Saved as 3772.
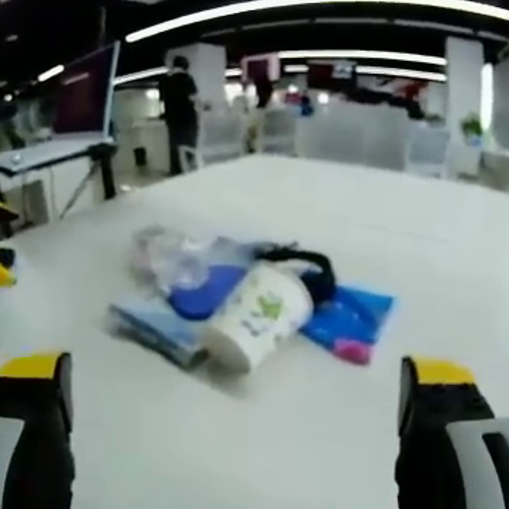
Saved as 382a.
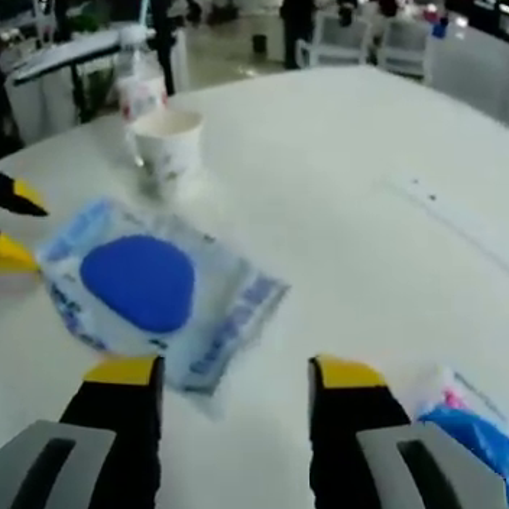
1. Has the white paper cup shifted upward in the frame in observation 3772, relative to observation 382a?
no
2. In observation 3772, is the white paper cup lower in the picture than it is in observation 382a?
yes
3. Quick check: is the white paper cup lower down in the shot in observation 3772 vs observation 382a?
yes
